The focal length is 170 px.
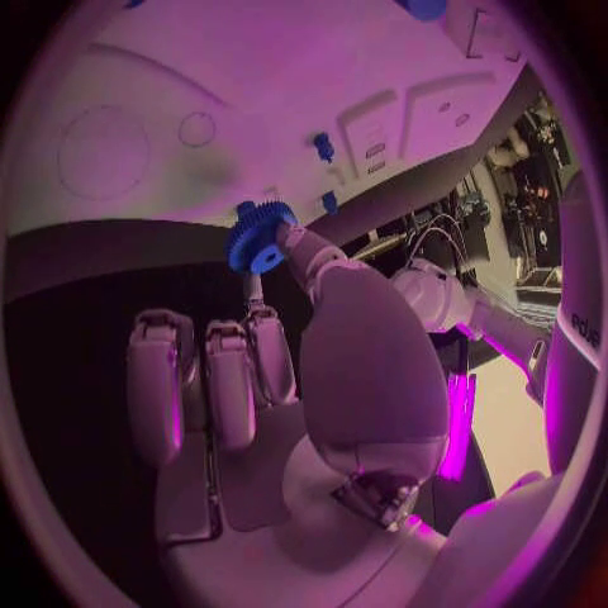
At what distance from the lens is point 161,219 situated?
13.8cm

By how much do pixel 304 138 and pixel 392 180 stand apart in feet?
0.690

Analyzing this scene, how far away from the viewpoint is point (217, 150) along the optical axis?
0.318 feet

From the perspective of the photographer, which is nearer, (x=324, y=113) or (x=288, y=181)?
(x=324, y=113)

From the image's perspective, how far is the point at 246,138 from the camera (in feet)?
0.328

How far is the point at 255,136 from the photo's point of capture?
10.1cm

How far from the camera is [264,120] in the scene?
0.092 m

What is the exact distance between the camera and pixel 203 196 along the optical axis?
5.31 inches

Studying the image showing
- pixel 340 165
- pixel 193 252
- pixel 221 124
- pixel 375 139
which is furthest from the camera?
pixel 193 252

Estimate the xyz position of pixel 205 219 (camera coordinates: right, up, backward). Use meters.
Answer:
(-0.108, 0.078, -0.170)

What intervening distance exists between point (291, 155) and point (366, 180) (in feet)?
0.473

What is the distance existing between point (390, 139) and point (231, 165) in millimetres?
164

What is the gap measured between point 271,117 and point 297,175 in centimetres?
8.0

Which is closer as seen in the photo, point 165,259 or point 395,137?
point 395,137

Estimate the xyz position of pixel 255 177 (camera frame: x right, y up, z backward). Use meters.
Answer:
(-0.043, 0.099, -0.146)

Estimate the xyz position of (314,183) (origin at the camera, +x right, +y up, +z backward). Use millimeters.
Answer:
(19, 123, -195)

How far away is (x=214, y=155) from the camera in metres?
0.100

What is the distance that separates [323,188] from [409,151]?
0.411 ft

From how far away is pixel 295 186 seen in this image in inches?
7.43

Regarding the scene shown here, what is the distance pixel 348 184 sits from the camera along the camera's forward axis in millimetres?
223

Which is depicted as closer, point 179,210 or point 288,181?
point 179,210

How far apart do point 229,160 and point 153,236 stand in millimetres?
127

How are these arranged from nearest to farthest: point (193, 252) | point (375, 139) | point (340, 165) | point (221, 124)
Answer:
point (221, 124), point (375, 139), point (340, 165), point (193, 252)
